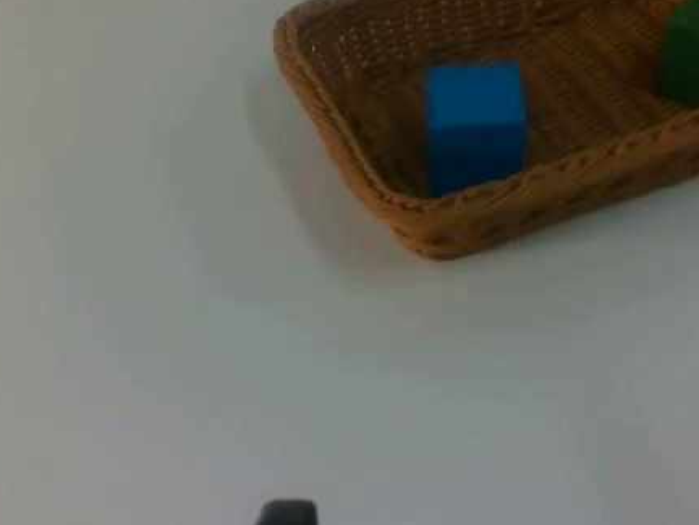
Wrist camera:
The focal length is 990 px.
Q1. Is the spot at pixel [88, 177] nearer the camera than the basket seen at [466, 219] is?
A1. no

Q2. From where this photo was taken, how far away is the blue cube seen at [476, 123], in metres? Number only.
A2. 0.50

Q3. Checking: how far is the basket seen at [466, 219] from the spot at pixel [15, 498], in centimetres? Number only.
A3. 24

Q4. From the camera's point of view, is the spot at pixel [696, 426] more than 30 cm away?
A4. yes

